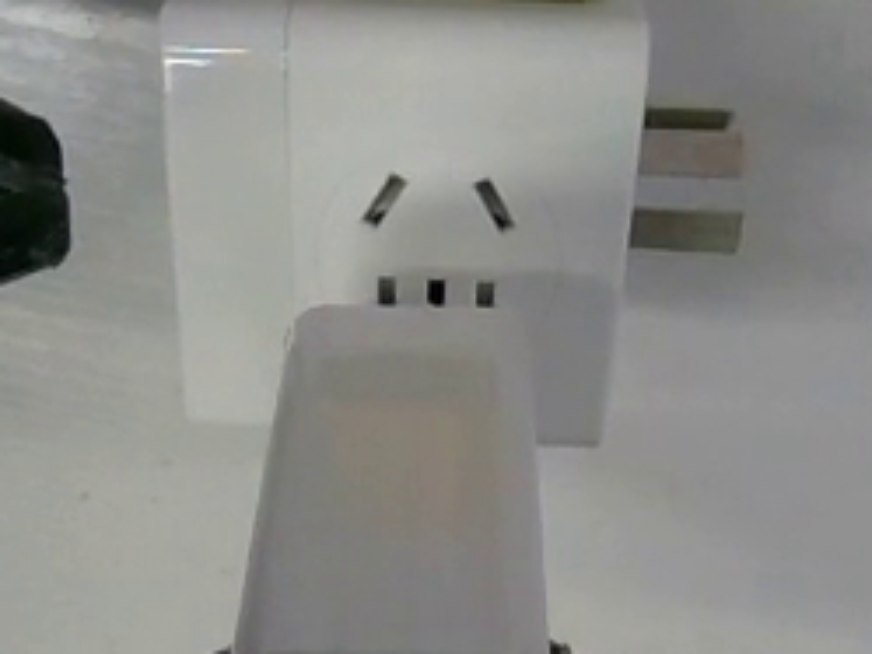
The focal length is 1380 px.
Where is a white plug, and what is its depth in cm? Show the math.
Location: (372, 148)
Edge pixels: (171, 162), (632, 191)
Span in the image = sqrt((632 - 171)^2 + (191 - 162)^2) = 462 px
True span: about 5.6 cm
Distance from the camera = focal length * true span / span in the image = 1380 * 5.6 / 462 = 16.7 cm
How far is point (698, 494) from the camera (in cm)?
26.6
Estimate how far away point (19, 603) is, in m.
0.287
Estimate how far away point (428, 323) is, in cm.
15.6
